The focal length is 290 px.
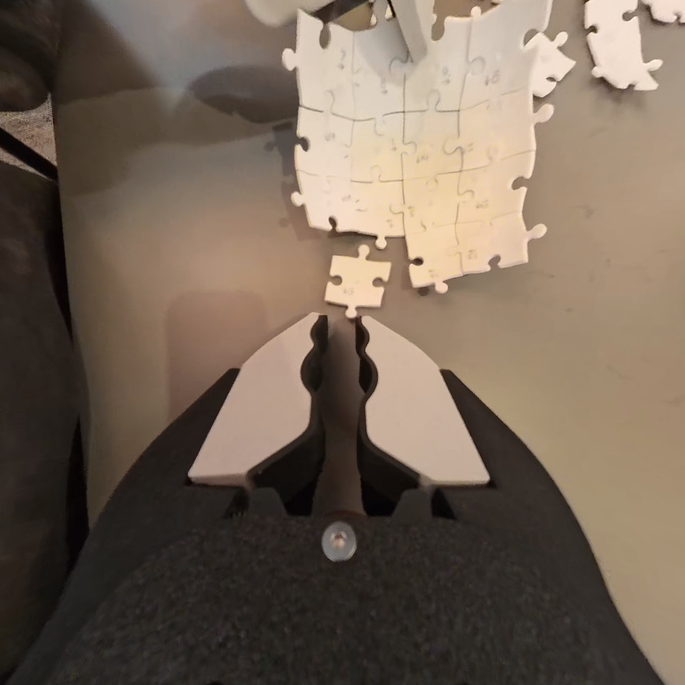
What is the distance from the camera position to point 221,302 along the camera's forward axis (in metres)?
0.151

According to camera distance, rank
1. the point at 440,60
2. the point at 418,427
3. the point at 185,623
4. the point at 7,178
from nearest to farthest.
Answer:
the point at 185,623
the point at 418,427
the point at 440,60
the point at 7,178

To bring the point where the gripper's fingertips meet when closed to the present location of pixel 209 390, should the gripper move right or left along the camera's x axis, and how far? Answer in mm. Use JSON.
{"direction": "left", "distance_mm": 39}

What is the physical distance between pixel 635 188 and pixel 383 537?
20.8cm

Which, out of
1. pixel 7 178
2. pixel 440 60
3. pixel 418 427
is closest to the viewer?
pixel 418 427

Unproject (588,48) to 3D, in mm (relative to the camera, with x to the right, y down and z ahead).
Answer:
(135, -162, 158)

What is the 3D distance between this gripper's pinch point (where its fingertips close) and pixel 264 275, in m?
0.049

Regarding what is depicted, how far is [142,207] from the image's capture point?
158mm

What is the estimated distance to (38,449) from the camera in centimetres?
11.9

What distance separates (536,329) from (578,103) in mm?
127

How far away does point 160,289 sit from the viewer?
15.3cm

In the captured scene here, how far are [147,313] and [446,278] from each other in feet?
0.503

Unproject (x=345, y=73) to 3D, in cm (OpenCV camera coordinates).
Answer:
(0.1, -11.3, 12.1)

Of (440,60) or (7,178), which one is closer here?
(440,60)

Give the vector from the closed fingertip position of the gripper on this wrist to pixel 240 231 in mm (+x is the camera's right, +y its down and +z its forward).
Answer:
(-54, -49, 12)

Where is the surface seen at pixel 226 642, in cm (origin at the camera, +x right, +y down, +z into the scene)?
(-1.6, 4.1, 3.9)

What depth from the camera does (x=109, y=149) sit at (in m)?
0.163

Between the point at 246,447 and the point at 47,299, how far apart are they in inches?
5.88

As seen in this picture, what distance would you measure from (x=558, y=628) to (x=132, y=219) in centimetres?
21.6

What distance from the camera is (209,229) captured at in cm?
15.5

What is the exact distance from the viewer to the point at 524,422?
0.138m

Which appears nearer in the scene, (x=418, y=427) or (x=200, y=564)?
(x=200, y=564)

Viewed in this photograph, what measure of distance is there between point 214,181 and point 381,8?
0.106 m

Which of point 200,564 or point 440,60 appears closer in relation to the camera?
point 200,564

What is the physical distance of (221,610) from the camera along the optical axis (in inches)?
1.63

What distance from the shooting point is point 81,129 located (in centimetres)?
16.5

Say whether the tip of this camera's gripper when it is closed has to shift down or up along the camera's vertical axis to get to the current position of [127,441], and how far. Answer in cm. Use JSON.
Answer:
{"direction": "down", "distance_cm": 6.0}
